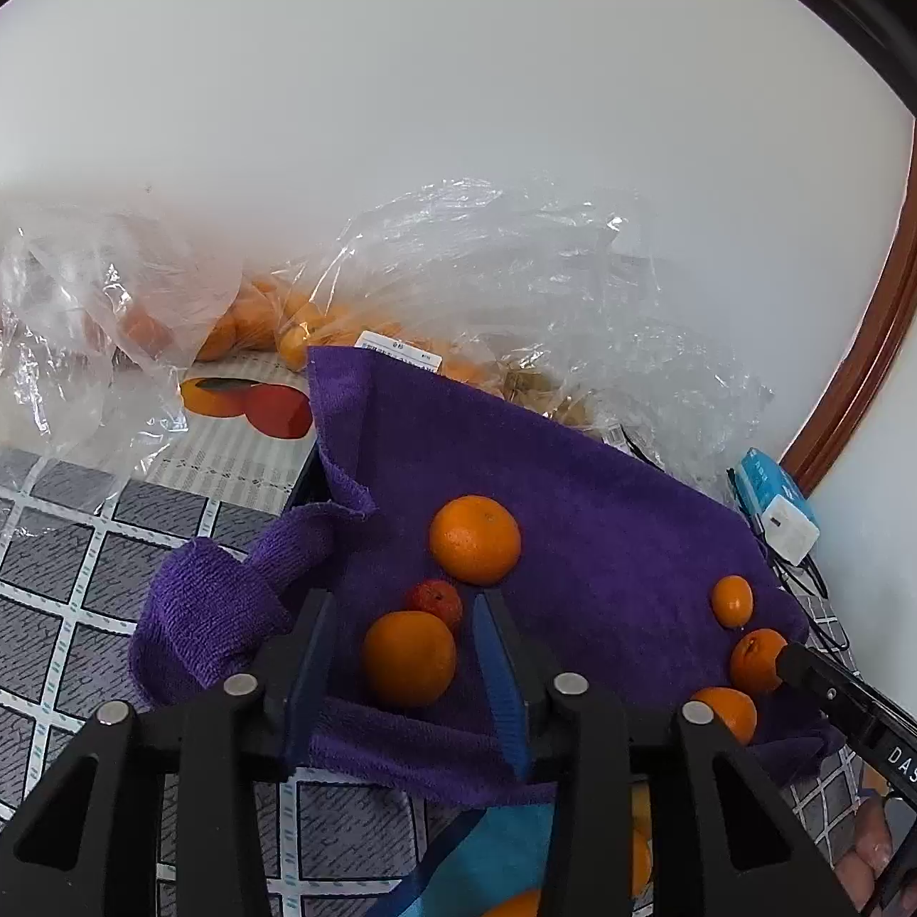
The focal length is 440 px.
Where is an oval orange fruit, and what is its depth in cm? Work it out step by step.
Position in the image: (473, 537)
Edges: (446, 505), (505, 575)
Size in the image = √((505 - 446)² + (575 - 505)²) = 92 px
Actual size ≈ 3.9 cm
Distance from the camera = focal length × actual size / size in the image = 440 × 3.9 / 92 = 18.7 cm
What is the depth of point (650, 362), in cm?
31.9
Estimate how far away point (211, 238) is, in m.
0.296
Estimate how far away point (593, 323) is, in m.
0.320
